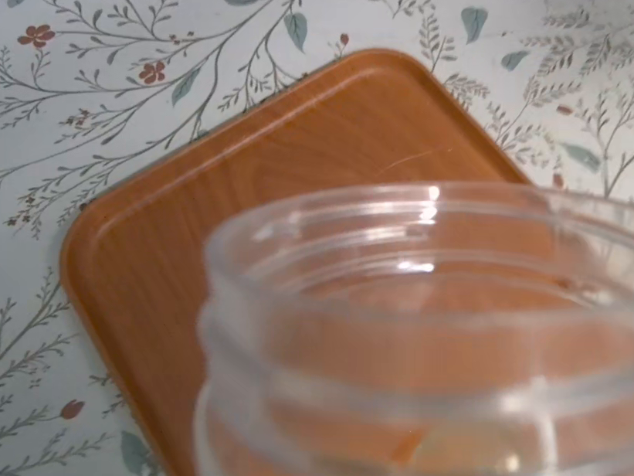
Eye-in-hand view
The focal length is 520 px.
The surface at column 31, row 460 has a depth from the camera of 26.7 centimetres.
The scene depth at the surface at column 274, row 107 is 31.6 centimetres.
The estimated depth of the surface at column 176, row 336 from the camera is 27.6 centimetres.
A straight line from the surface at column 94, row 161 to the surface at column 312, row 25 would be 14.9 centimetres long.
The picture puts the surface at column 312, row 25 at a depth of 35.1 centimetres.
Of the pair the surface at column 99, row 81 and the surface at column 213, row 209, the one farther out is the surface at column 99, row 81.
